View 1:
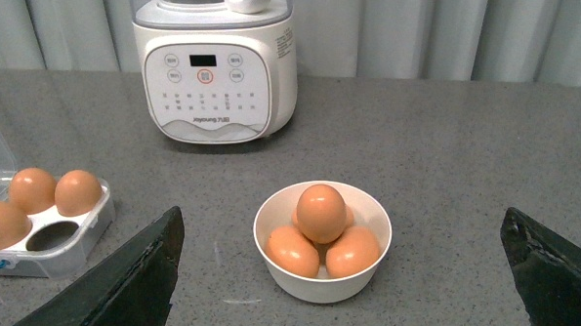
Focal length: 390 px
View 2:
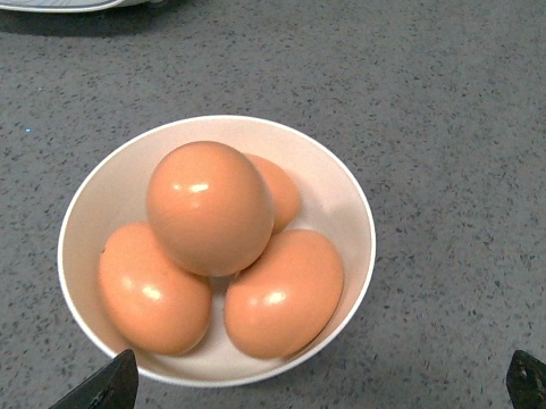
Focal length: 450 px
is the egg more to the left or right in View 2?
Left
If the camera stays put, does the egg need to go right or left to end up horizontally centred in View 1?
Right
